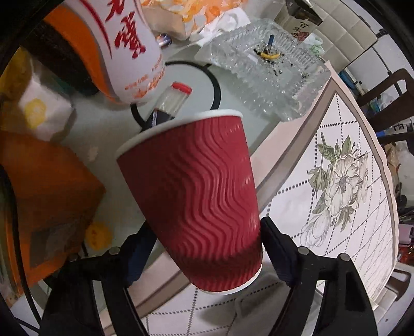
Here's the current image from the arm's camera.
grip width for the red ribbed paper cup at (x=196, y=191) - 6 cm
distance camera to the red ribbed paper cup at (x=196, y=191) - 7 cm
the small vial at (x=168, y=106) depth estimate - 15 cm
